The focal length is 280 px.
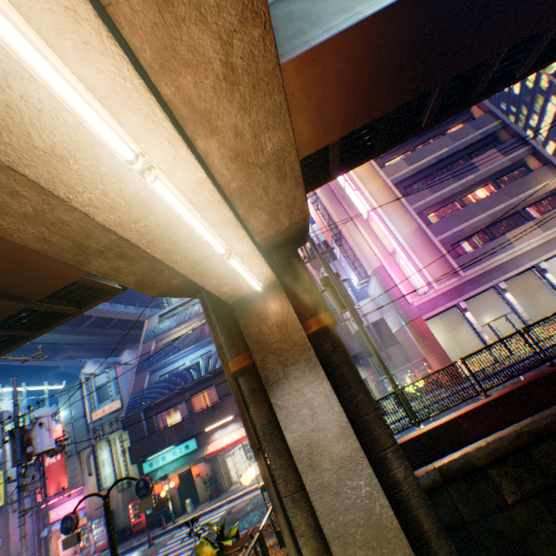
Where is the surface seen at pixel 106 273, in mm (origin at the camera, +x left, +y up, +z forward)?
(3339, 93, 5410)

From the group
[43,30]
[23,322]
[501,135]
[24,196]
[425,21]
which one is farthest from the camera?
[501,135]

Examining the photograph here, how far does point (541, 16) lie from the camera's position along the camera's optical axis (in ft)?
18.5

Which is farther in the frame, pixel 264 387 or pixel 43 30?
pixel 264 387

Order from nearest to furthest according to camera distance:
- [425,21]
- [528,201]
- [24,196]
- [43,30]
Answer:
[43,30] < [24,196] < [425,21] < [528,201]

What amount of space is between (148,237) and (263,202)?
7.80ft

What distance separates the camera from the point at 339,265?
1056 inches

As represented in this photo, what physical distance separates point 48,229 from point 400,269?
20.2 meters

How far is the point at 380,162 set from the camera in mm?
25016

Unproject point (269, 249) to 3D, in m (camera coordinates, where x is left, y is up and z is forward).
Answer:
(0.24, 0.83, 8.18)

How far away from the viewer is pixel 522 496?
24.1 ft

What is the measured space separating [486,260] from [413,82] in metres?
18.2

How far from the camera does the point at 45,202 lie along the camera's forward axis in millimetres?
3693

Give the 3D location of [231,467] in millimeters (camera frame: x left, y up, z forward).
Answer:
(3451, -14094, 20641)

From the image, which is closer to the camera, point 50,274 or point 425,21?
point 425,21

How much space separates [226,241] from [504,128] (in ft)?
92.5

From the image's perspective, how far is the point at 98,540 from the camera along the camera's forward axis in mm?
20125

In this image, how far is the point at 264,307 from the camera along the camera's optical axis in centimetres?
771

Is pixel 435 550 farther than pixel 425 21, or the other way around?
pixel 435 550

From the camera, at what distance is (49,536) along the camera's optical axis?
19.2m

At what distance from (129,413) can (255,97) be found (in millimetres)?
22059

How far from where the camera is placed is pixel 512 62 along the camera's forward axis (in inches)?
360

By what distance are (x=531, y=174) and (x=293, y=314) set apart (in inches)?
947
